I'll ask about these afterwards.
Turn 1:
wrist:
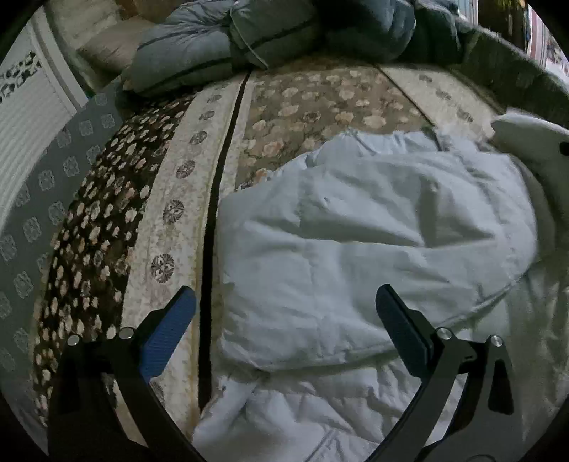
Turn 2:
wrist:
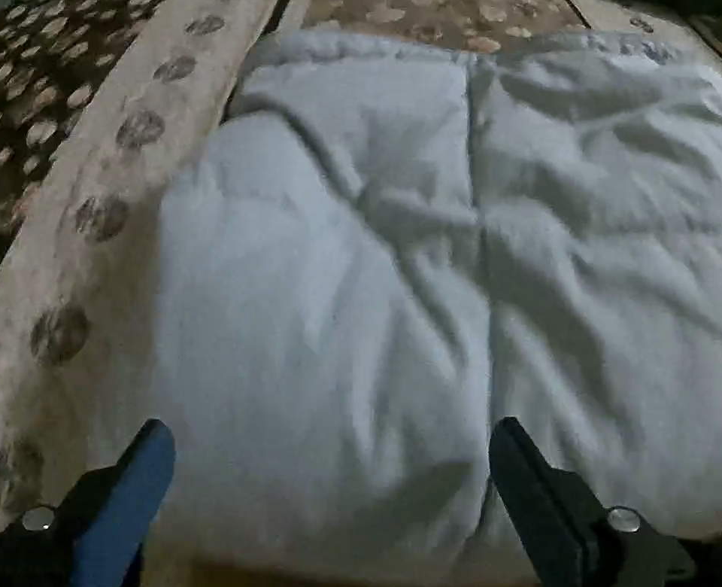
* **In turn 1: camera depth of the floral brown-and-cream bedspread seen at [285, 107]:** 17.4 in
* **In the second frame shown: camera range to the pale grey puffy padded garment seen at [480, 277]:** 7.2 in
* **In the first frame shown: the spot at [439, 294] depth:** 5.2 in
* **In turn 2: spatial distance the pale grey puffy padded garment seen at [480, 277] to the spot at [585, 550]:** 5.1 in
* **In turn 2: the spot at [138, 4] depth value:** 22.1 in
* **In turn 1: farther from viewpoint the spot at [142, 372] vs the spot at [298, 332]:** the spot at [298, 332]
